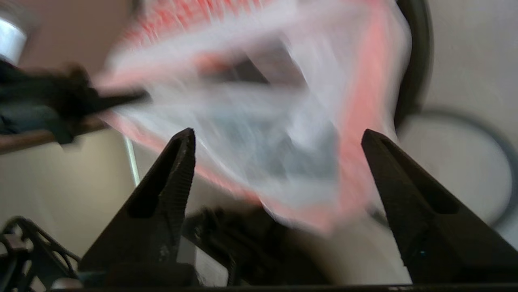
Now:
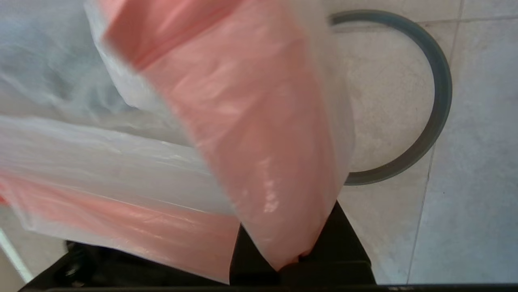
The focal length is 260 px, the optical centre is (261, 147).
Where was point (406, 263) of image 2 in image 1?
out of view
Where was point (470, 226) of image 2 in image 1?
out of view
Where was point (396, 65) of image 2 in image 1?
[477, 179]
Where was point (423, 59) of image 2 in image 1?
[504, 182]
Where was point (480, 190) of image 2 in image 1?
out of view
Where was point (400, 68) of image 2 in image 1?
[480, 182]
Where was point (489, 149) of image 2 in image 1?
out of view
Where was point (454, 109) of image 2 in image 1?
out of view
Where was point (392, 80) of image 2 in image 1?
[470, 189]
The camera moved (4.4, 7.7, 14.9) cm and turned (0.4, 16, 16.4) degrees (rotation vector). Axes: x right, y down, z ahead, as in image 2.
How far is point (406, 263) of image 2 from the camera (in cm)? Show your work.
Same point in image 1: out of view, so can't triangulate
Depth by eye ≈ 45.3 cm
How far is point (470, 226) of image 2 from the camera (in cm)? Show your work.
Same point in image 1: out of view, so can't triangulate
Depth by eye ≈ 40.1 cm
